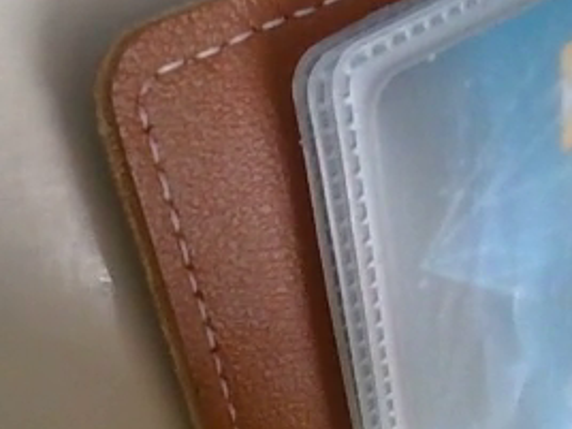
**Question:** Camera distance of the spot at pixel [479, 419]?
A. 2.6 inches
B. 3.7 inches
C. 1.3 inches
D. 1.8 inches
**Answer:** B.

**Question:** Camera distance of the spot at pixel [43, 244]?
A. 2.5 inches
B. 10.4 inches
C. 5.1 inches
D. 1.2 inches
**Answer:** A.

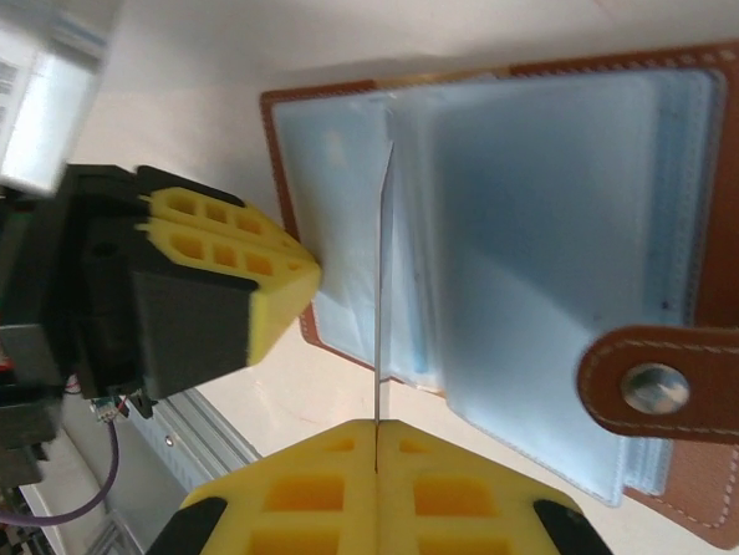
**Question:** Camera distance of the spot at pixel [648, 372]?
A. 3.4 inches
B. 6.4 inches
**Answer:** A.

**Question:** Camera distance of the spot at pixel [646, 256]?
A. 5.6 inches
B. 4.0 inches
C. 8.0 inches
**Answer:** B.

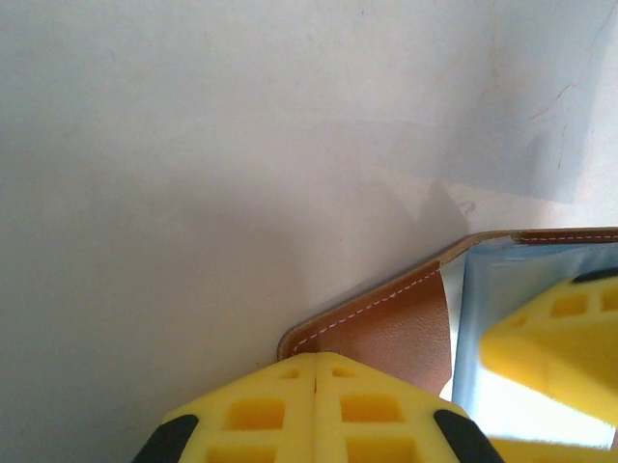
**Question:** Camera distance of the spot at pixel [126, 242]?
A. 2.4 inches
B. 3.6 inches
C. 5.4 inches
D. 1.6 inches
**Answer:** A.

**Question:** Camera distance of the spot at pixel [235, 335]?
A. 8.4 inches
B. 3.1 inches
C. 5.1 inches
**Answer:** B.

